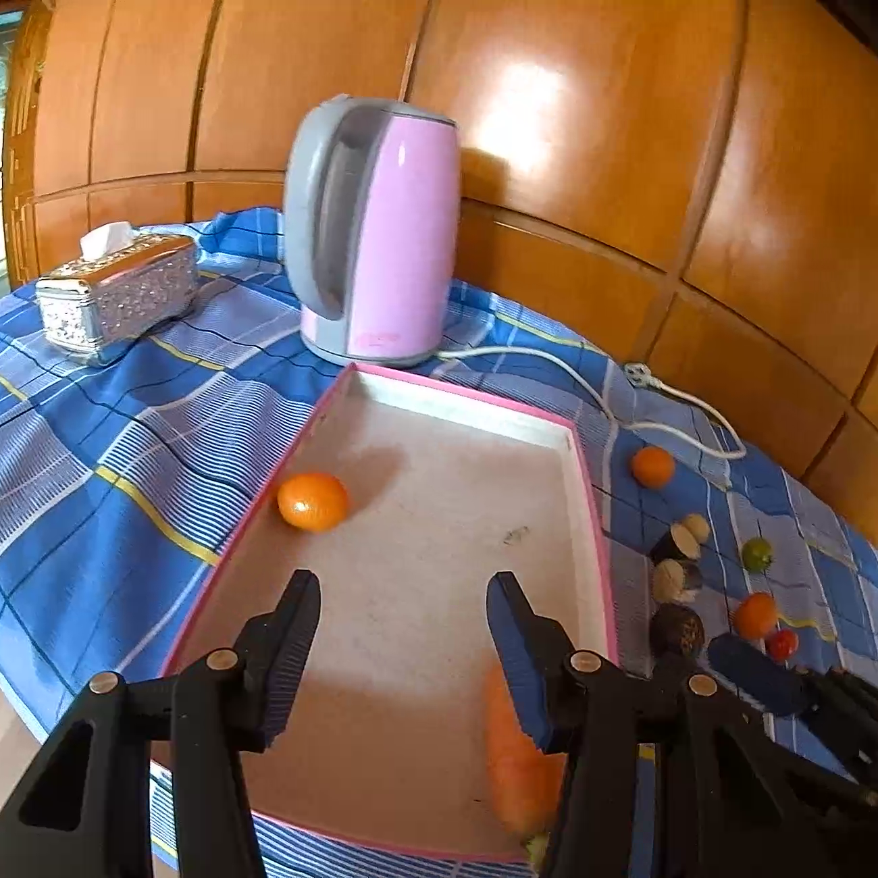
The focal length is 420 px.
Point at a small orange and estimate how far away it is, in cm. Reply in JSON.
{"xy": [313, 501], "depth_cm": 21.1}
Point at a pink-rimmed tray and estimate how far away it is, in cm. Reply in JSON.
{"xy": [467, 485], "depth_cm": 28.0}
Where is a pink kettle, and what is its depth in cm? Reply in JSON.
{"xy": [373, 166], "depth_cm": 25.3}
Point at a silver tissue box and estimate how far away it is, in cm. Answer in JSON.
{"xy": [95, 306], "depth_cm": 28.9}
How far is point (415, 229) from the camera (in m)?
0.298
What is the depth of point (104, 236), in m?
0.297
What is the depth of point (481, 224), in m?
0.458
